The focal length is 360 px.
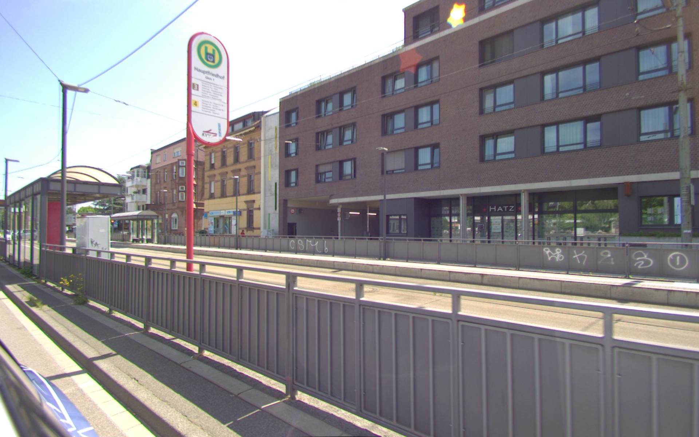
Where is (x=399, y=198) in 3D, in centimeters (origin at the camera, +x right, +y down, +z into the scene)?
(406, -133, 2644)

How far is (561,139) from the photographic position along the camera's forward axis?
2002 centimetres

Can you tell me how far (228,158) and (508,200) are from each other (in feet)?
108

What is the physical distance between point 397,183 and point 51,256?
70.5 feet

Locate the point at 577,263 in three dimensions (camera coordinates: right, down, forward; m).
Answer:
(6.88, 1.31, 10.70)

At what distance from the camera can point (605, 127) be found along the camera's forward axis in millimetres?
18186

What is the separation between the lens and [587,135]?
19.1 m

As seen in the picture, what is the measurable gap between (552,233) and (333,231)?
24243mm

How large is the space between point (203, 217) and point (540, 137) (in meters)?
46.9

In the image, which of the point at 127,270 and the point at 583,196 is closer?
the point at 127,270

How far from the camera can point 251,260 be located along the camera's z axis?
18627mm

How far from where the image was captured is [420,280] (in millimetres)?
11423

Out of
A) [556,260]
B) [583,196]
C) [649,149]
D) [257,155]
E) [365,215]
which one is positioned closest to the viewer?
[556,260]

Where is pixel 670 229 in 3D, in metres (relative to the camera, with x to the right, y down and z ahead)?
(14.78, 0.53, 16.46)

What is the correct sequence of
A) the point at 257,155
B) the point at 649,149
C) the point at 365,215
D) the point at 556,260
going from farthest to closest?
the point at 257,155, the point at 365,215, the point at 649,149, the point at 556,260

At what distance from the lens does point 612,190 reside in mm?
19631

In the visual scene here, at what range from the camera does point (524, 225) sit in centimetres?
2080

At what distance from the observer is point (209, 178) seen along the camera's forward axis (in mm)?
46960

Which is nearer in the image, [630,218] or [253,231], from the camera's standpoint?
[630,218]

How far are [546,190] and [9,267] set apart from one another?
25509mm

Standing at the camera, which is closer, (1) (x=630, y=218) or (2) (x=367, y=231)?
(1) (x=630, y=218)

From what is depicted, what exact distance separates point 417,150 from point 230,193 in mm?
25836

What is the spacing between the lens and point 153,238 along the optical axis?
34387 millimetres
